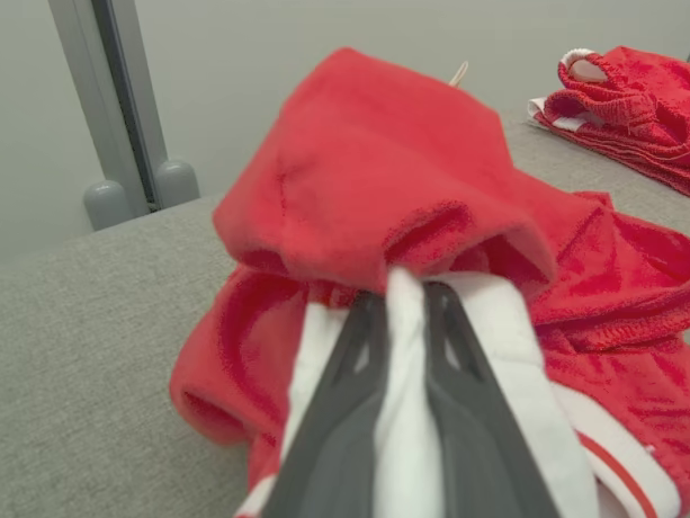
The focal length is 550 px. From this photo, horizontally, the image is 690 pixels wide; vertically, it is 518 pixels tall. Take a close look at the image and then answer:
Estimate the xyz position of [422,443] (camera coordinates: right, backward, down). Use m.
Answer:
(0.011, -0.075, 0.026)

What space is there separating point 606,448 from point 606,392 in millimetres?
17

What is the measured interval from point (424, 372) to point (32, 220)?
0.54m

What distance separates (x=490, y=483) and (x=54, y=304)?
230mm

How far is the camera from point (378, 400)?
77 mm

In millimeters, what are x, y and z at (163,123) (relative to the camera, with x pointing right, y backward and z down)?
(-173, -555, -130)

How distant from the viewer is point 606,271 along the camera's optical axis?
0.582ft

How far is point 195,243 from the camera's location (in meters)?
0.28

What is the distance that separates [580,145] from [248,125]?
36.3cm

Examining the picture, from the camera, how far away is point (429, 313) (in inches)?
3.62

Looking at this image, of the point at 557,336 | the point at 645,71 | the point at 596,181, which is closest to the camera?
the point at 557,336

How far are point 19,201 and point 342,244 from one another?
1.681 feet

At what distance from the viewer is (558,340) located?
167mm

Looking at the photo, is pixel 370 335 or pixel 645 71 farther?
pixel 645 71

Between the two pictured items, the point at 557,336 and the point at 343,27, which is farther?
the point at 343,27

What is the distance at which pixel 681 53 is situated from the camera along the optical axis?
0.94 m

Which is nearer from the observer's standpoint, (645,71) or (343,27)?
(645,71)

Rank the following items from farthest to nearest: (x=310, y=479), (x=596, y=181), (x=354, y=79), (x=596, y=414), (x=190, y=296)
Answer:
(x=596, y=181), (x=190, y=296), (x=596, y=414), (x=354, y=79), (x=310, y=479)

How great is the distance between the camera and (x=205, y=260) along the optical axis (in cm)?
26.4

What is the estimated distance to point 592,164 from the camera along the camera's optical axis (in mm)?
331

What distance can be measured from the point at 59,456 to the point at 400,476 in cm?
14.9

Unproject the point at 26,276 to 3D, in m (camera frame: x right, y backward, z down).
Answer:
(-0.146, -0.271, 0.009)

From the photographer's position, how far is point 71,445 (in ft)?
0.60
